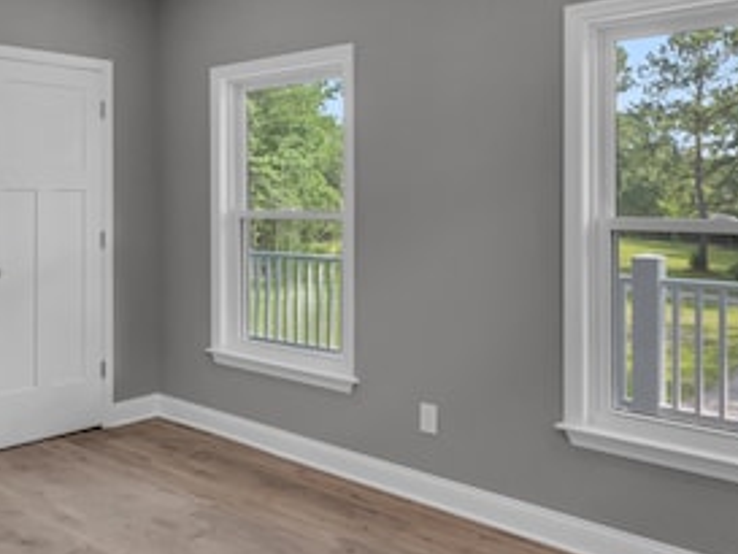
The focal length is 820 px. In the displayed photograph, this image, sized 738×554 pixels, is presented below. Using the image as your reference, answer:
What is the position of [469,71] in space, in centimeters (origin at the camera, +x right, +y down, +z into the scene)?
(38, -83, 339)

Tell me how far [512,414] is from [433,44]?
151cm

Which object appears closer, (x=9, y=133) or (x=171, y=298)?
(x=9, y=133)

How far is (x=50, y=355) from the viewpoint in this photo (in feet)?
13.5

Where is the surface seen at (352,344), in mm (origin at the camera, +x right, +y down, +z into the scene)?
(-100, 300, 3856)

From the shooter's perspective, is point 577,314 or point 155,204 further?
point 155,204

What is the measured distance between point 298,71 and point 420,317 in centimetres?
134

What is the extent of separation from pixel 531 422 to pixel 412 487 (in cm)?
64

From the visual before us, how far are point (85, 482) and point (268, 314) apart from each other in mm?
1283

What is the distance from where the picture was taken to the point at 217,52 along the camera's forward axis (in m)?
4.26

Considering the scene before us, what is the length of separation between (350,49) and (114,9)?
1499mm

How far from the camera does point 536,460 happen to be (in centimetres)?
335

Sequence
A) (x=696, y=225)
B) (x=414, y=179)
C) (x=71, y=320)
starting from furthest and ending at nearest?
(x=71, y=320)
(x=414, y=179)
(x=696, y=225)

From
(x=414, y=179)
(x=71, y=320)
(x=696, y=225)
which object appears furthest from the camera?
(x=71, y=320)

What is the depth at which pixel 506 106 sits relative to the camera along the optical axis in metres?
3.30

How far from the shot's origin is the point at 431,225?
3558 millimetres

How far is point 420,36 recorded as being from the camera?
351 centimetres

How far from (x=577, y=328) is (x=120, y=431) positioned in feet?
8.18

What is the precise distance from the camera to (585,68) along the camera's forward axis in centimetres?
312

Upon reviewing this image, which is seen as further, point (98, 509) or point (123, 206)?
point (123, 206)

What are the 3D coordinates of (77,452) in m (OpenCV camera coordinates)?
(-1.47, 0.89, 4.00)

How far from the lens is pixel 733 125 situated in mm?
2963

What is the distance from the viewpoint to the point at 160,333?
4.72m
